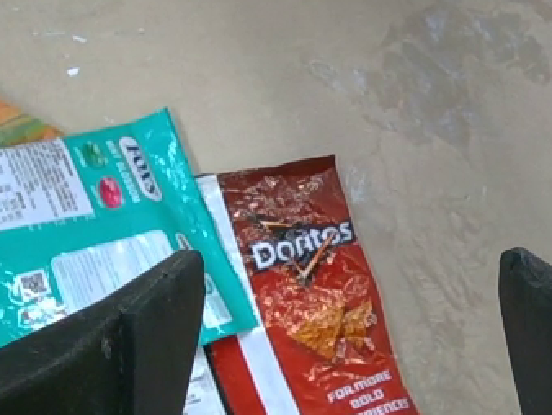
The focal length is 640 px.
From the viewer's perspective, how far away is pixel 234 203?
37.5 centimetres

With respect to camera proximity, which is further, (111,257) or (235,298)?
(235,298)

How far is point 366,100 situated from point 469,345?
16.6 centimetres

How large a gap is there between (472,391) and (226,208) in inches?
7.04

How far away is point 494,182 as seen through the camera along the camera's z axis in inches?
15.93

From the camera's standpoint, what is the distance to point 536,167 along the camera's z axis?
1.348 feet

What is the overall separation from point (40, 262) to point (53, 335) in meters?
0.226

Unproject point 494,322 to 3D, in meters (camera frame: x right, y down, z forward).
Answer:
(0.133, 0.070, 0.379)

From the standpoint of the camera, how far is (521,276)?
4.96 inches

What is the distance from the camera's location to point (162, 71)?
0.402 m

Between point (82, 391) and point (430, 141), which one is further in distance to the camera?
point (430, 141)

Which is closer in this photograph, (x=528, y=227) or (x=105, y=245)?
(x=105, y=245)

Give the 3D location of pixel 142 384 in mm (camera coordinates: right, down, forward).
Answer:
(-22, 30, 112)

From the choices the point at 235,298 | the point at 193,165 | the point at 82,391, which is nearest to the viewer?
the point at 82,391

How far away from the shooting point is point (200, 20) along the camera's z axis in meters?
0.414

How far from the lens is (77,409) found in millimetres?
87

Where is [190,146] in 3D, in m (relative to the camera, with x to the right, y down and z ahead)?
(-0.050, -0.037, 0.391)

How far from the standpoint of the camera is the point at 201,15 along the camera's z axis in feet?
1.363

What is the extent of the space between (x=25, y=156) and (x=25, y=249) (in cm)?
5.2

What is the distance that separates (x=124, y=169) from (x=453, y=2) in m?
0.253

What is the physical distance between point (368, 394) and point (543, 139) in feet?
0.705

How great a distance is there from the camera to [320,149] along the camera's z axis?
399mm

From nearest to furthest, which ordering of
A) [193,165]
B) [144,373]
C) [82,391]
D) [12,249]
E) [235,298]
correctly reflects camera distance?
1. [82,391]
2. [144,373]
3. [12,249]
4. [235,298]
5. [193,165]
